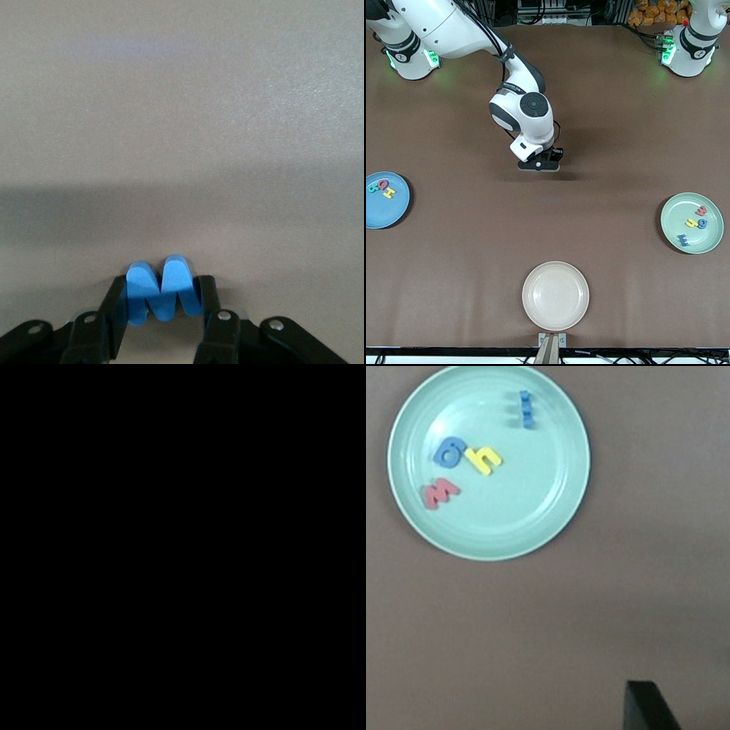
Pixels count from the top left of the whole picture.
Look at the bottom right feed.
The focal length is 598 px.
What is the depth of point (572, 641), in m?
0.631
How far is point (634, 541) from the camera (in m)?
0.626
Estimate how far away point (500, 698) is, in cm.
63.4
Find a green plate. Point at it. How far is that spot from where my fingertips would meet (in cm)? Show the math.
Where the fingertips would meet: pixel (449, 710), depth ≈ 16.4 cm
Green plate: pixel (538, 509), depth ≈ 61.3 cm
Ahead = object depth - fingertip depth = 61.3 - 16.4 = 44.9 cm
Right of the fingertips ≈ 6.3 cm
Down from the fingertips ≈ -3.7 cm
Total distance = √(ahead² + right² + down²) = √(44.9² + 6.3² + (-3.7)²) = 45.5 cm
